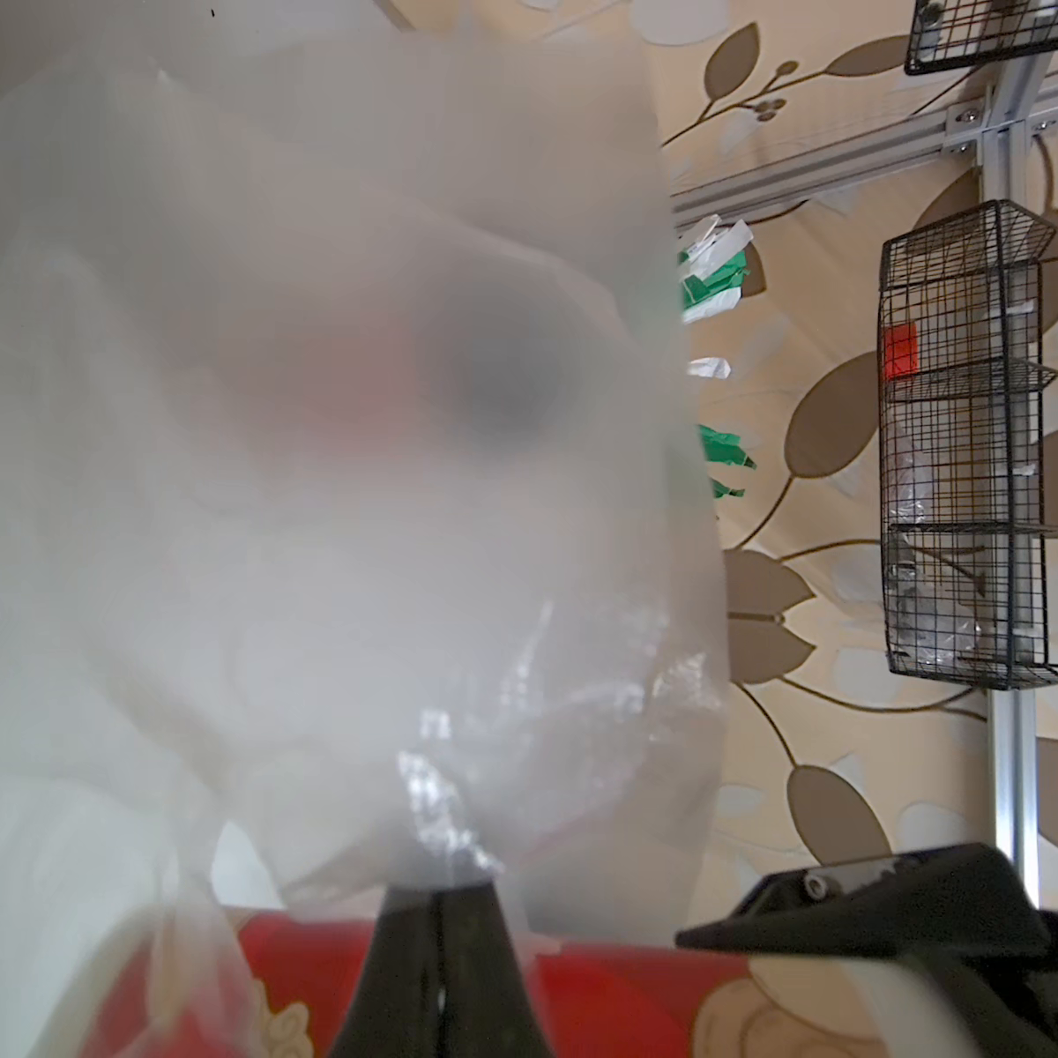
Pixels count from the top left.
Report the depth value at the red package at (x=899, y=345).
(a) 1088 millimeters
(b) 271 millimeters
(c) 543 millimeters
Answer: (c)
